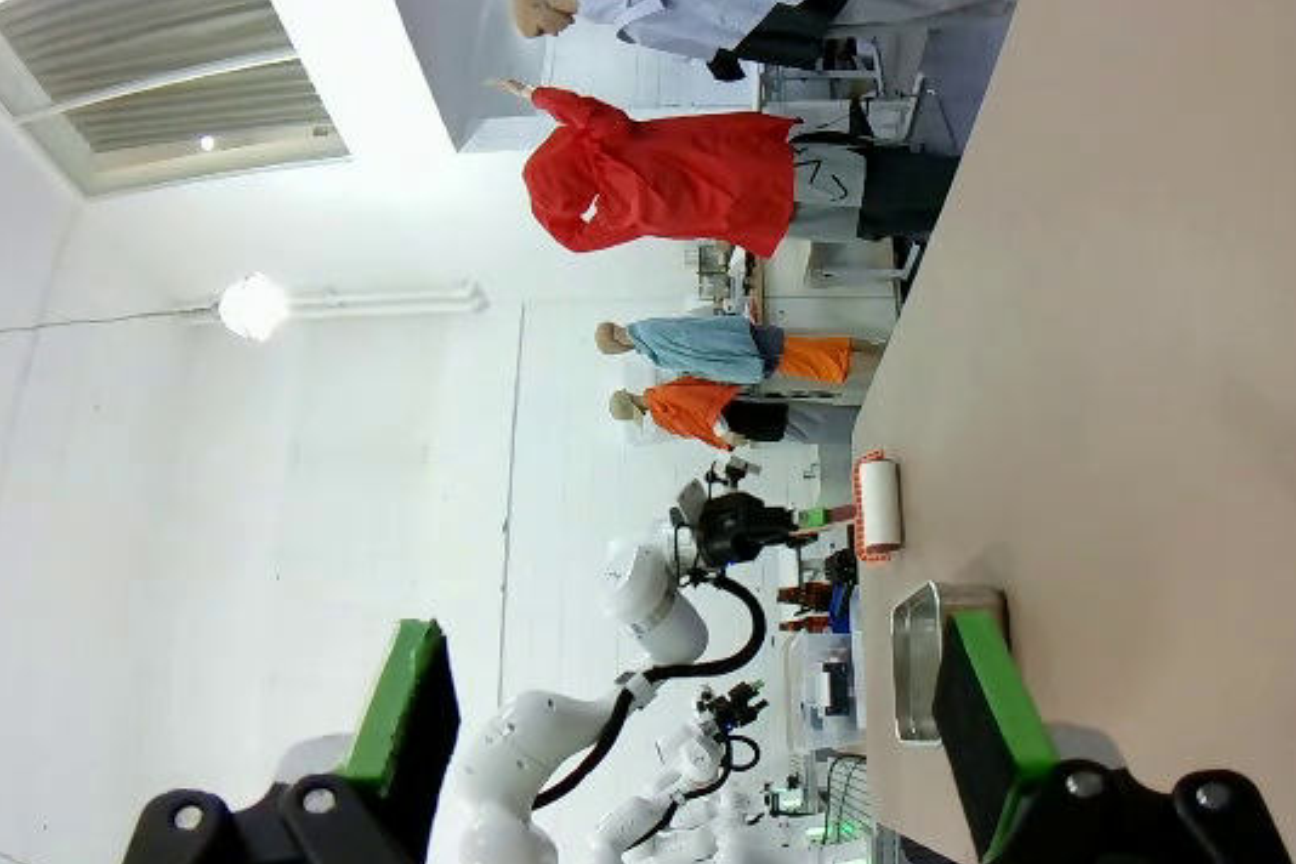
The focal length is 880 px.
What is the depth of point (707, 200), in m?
2.89
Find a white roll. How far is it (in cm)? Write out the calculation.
Pixel: (882, 472)
Opposite edges: (878, 459), (882, 549)
Apparent size = sqrt((882 - 878)^2 + (549 - 459)^2) = 90 px
True size ≈ 10.6 cm
Depth = focal length * true size / apparent size = 880 * 10.6 / 90 = 103.6 cm
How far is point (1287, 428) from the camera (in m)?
0.29
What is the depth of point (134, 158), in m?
4.52
